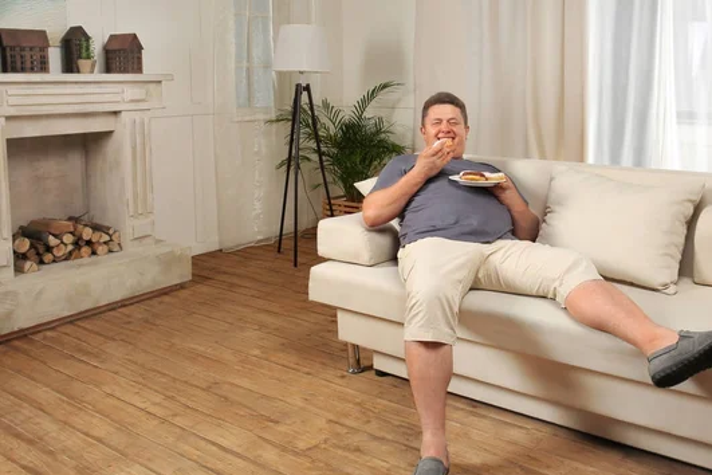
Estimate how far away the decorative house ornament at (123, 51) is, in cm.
410.5
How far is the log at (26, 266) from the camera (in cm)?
375.0
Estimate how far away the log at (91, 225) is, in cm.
418.8
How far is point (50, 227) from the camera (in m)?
3.977
